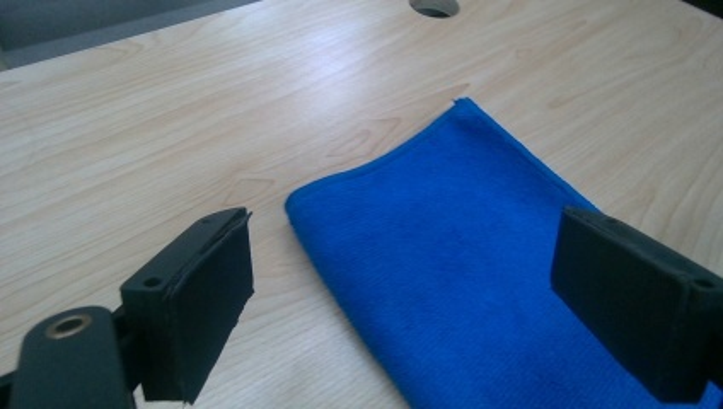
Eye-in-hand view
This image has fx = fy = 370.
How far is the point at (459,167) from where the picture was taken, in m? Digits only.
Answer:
0.23
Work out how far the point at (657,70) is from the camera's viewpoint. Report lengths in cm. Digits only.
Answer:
32
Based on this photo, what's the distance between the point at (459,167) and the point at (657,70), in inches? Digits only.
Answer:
9
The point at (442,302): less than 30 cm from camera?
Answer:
Yes.
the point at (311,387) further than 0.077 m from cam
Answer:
Yes.
